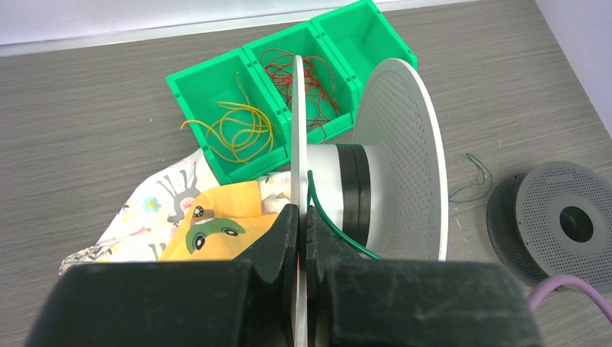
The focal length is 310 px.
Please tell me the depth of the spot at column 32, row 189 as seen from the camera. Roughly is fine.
18 in.
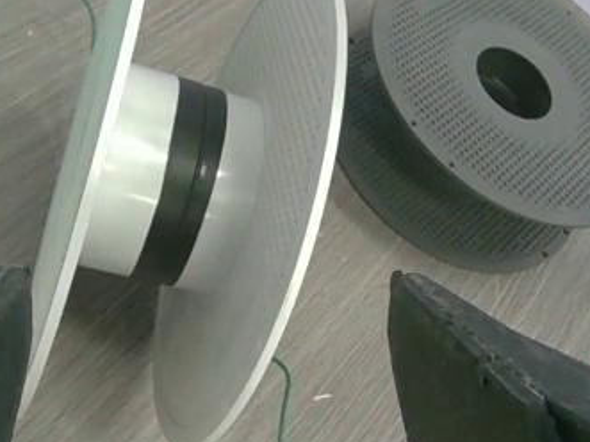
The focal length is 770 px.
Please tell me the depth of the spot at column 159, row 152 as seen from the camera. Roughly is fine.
10 in.
